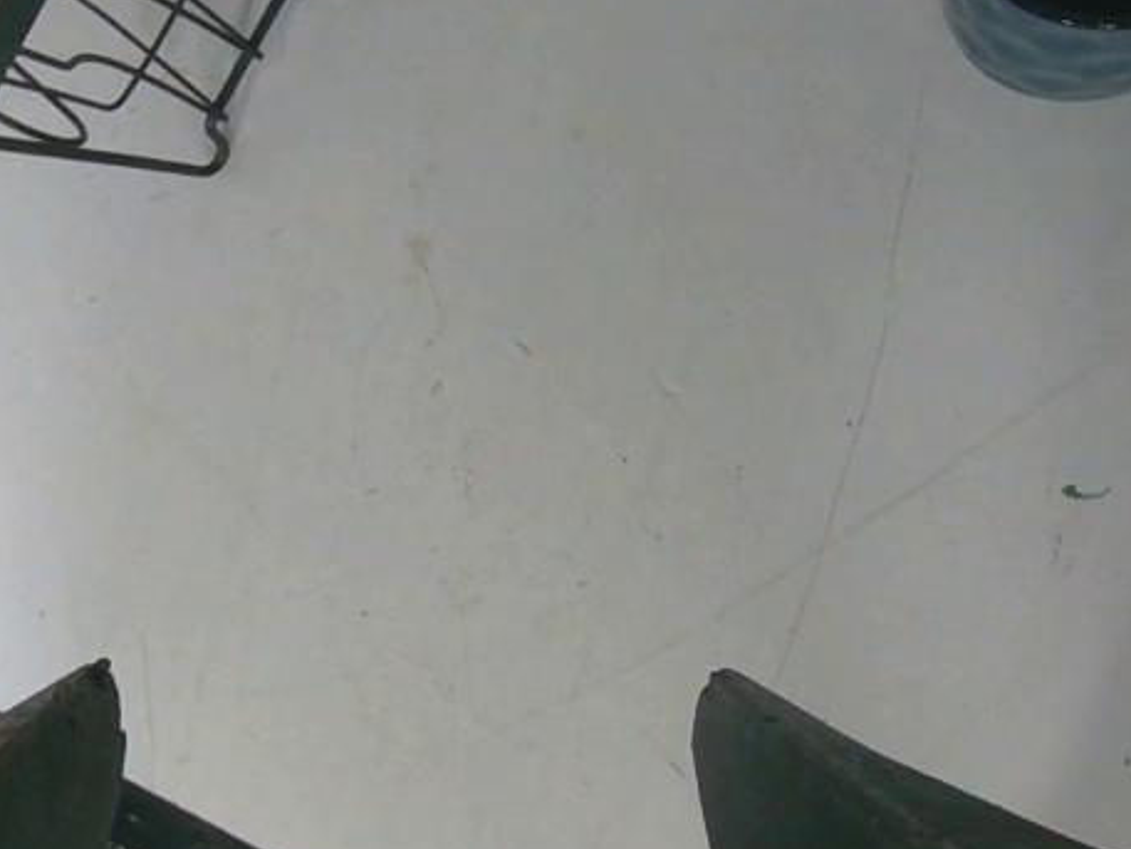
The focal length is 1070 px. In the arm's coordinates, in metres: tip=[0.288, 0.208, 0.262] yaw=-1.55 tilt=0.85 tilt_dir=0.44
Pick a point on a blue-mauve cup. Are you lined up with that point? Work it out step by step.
Blue-mauve cup: pixel (1075, 33)
Where the gripper would land if lowered straight down: (713, 525)
Offset right in the image: about 0.094 m
Offset up in the image: about 0.127 m
Image right, in the arm's axes = (cos(yaw), sin(yaw)) = (cos(-1.55), sin(-1.55)) = (0.021, -1.000)
Image up, in the arm's axes = (-sin(yaw), cos(yaw)) = (1.000, 0.021)
Move = offset right * image right + offset up * image up = 0.094 * (0.021, -1.000) + 0.127 * (1.000, 0.021) = (0.129, -0.091) m
Target = tip + move = (0.288, 0.208) + (0.129, -0.091) = (0.417, 0.117) m
Distance to move = sqrt(0.129^2 + (-0.091)^2) = 0.158 m
Lined up (within 0.02 m)? 0.158 >= 0.02, so no
